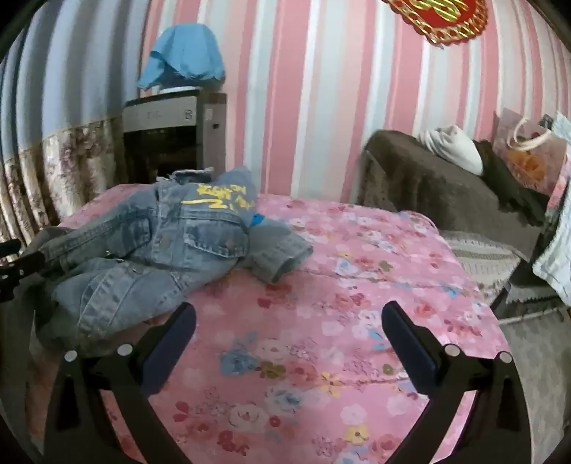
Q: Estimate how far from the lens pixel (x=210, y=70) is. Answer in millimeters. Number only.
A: 638
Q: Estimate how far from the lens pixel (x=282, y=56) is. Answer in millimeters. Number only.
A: 746
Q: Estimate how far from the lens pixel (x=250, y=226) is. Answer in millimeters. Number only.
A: 373
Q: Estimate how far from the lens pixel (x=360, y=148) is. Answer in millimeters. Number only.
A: 927
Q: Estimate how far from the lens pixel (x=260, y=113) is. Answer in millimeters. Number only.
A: 896
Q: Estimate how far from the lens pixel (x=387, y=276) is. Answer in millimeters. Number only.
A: 335
